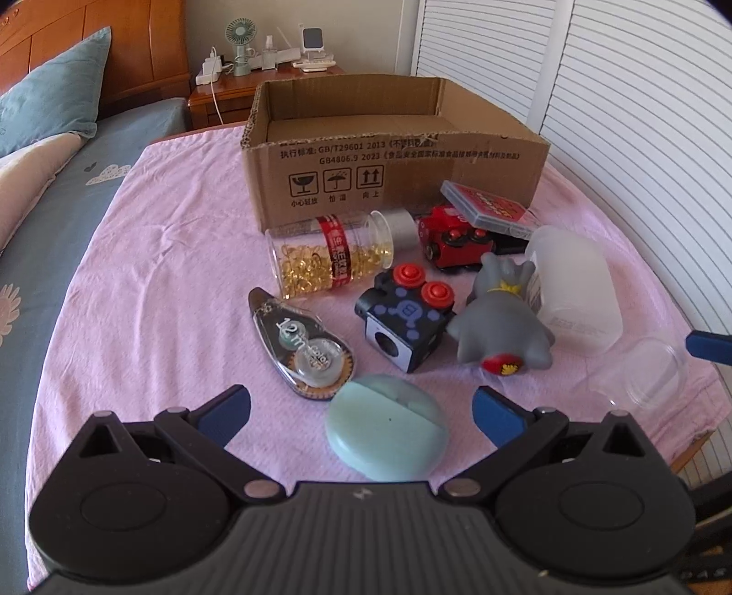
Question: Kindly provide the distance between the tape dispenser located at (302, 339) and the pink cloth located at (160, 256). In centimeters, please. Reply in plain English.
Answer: The vector from the tape dispenser located at (302, 339) to the pink cloth located at (160, 256) has a length of 14.9 cm.

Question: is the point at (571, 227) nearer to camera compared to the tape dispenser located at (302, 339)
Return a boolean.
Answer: false

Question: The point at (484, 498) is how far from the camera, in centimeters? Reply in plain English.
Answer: The point at (484, 498) is at a depth of 5.6 cm.

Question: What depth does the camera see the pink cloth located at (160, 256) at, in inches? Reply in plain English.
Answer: The pink cloth located at (160, 256) appears at a camera distance of 9.3 in.

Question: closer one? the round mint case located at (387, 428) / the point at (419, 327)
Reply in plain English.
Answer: Looking at the round mint case located at (387, 428) and the point at (419, 327), what sits nearer the lens is the round mint case located at (387, 428).

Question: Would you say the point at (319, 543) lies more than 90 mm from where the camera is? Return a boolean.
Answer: false

